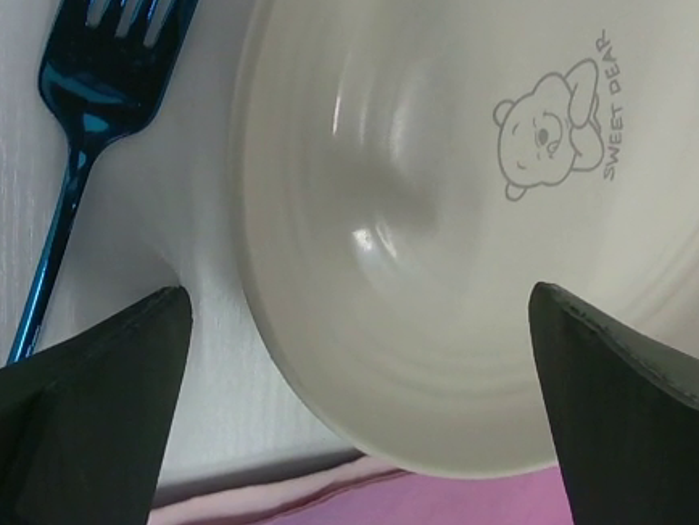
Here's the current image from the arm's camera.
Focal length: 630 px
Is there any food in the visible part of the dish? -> No, the visible part of the dish is empty.
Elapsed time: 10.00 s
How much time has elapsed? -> 10.00 s
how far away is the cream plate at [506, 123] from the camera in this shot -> 16.7 cm from the camera.
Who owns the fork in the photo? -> Can't tell from the photo.
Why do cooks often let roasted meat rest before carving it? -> Resting helps the meat keep more of its juices when it is cut.
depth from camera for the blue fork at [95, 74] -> That's 12.3 cm.
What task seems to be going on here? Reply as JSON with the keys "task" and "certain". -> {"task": "possibly handling or arranging tableware", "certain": false}
